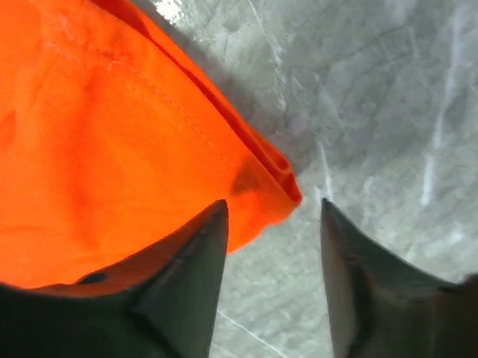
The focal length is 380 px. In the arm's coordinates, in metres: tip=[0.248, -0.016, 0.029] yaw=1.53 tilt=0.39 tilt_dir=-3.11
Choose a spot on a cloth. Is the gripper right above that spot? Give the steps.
Cloth: at (105, 140)
Where the gripper would land: (273, 203)
Offset right in the picture ~ -0.065 m
Offset up in the picture ~ 0.025 m
Picture right, in the arm's axes = (cos(yaw), sin(yaw)) = (cos(1.53), sin(1.53)) = (0.041, 0.999)
Picture up, in the arm's axes = (-sin(yaw), cos(yaw)) = (-0.999, 0.041)
Move = offset right * picture right + offset up * picture up = -0.065 * (0.041, 0.999) + 0.025 * (-0.999, 0.041) = (-0.028, -0.064) m
New position = tip + move = (0.248, -0.016) + (-0.028, -0.064) = (0.220, -0.080) m
Length of the move = sqrt((-0.028)**2 + (-0.064)**2) = 0.070 m
Lined up (within 0.02 m)? 0.070 >= 0.02, so no
